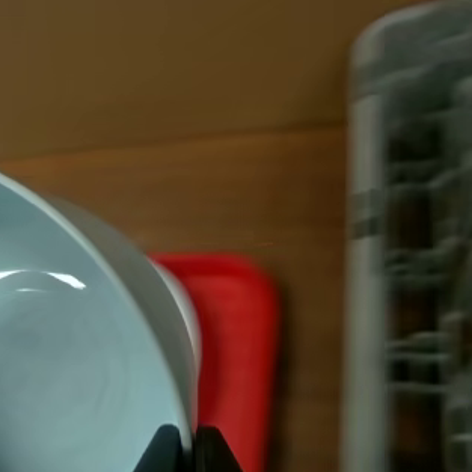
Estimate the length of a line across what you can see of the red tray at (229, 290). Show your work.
True size ≈ 14.8 cm
Edges: (208, 255), (265, 456)
Size in the image = √((265 - 208)² + (456 - 255)²) = 209 px
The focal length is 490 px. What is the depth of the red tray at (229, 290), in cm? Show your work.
Distance from the camera = focal length × true size / size in the image = 490 × 14.8 / 209 = 34.7 cm
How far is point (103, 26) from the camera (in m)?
0.358
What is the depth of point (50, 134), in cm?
49.5
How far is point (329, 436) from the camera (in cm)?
30.5
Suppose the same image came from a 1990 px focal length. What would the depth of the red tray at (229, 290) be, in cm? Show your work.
Distance from the camera = focal length × true size / size in the image = 1990 × 14.8 / 209 = 140.9 cm
